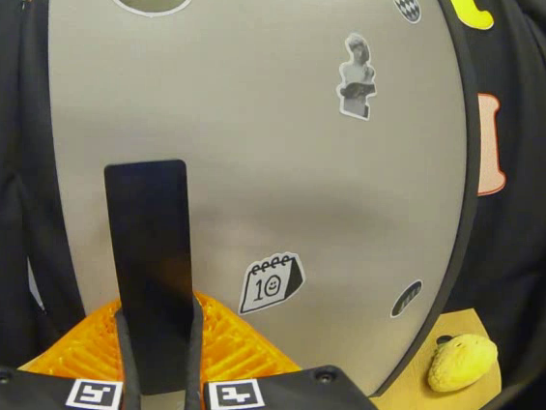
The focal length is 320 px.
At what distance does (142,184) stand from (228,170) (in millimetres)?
51

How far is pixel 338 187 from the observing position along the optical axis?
0.606 ft

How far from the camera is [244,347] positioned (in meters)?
0.104

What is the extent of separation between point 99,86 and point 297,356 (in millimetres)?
224

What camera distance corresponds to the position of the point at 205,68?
132mm

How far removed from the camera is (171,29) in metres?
0.119

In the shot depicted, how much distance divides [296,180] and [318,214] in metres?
0.028

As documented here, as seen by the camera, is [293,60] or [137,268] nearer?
[137,268]

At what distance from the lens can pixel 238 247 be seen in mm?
159

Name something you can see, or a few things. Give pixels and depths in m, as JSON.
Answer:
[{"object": "cabinet door", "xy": [259, 131], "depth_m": 0.152}]

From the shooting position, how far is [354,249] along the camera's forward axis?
0.203 m

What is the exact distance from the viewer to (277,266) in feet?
0.571

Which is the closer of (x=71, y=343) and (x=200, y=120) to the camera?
(x=71, y=343)

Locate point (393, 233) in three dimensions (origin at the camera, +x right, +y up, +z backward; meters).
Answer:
(0.091, -0.025, -0.217)

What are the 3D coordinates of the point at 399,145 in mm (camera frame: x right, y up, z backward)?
(92, 42, -203)

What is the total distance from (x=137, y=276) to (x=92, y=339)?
0.113ft

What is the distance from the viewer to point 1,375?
5.0cm

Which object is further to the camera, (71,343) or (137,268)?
(137,268)
